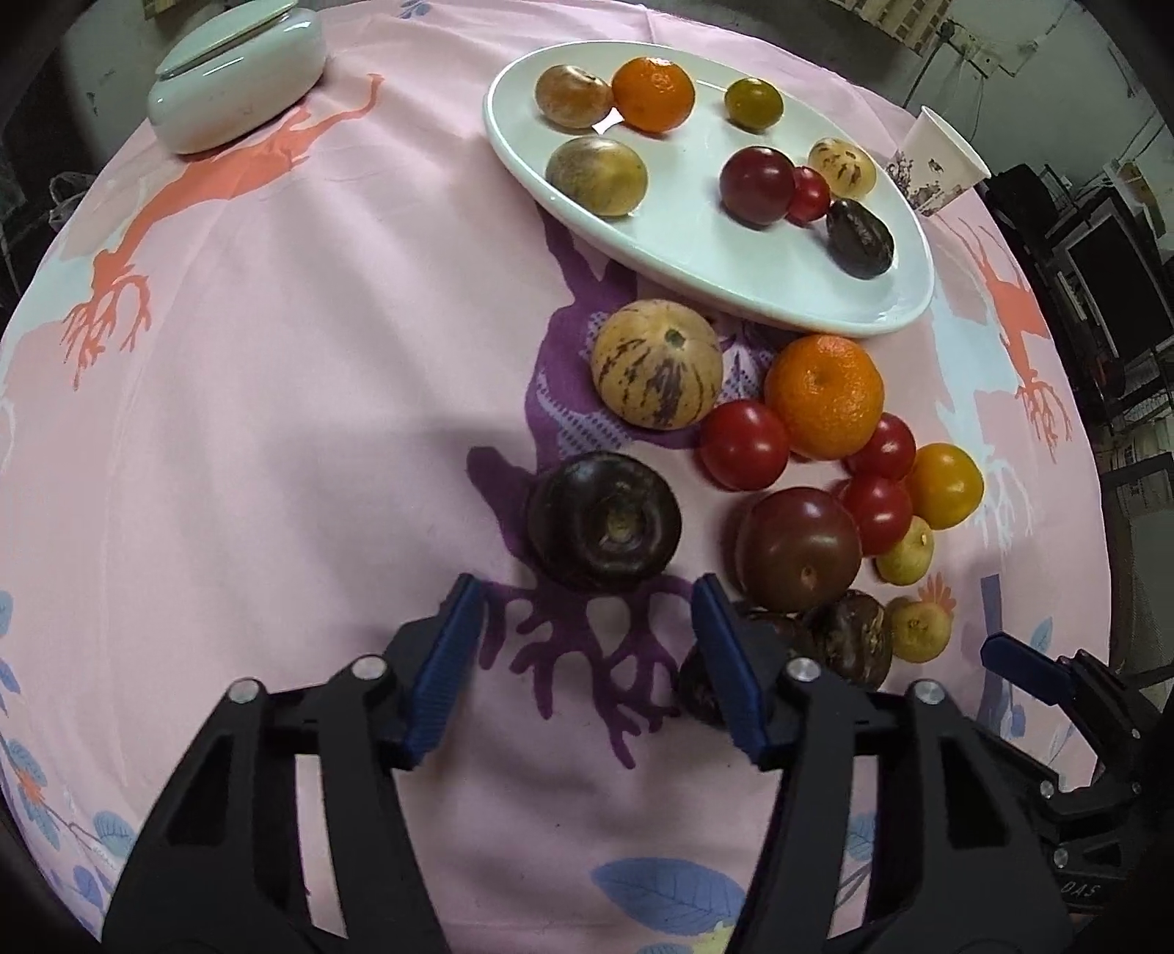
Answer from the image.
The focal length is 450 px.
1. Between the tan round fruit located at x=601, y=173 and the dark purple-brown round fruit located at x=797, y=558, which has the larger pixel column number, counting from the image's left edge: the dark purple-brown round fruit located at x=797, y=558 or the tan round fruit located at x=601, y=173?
the dark purple-brown round fruit
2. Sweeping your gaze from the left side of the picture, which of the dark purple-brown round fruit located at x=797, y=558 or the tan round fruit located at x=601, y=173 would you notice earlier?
the tan round fruit
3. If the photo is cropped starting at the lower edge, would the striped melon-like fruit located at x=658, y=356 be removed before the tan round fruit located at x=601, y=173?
yes
